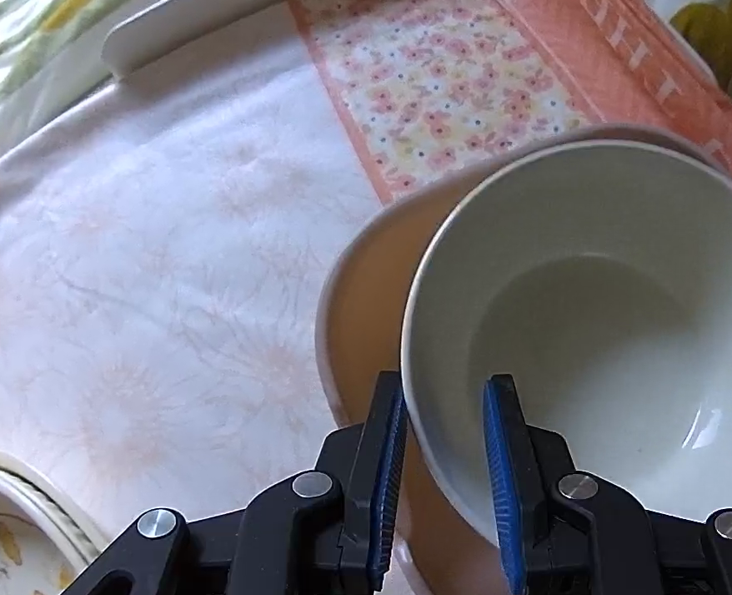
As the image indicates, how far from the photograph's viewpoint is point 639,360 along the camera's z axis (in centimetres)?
13.8

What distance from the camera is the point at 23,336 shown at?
0.770 feet

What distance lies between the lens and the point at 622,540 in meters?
0.063

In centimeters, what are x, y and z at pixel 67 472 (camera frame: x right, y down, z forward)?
(-14.9, 8.6, 21.2)

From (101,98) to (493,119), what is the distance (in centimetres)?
22.7

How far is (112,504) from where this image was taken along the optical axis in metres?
0.205

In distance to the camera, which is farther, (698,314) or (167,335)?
(167,335)

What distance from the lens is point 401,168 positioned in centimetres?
22.9

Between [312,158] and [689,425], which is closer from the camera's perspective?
[689,425]

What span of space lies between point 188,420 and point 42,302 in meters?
0.112

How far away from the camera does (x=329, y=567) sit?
0.230 ft

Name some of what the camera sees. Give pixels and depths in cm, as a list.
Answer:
- pink plate (362, 298): 14.7 cm

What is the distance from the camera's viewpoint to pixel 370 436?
0.317 ft

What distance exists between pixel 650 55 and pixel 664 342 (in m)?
0.147

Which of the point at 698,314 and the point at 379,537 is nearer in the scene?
the point at 379,537

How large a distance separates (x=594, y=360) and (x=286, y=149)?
0.562ft

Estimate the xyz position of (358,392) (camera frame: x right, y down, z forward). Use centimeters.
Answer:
(-0.2, 2.6, 13.8)

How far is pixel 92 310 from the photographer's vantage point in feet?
0.761
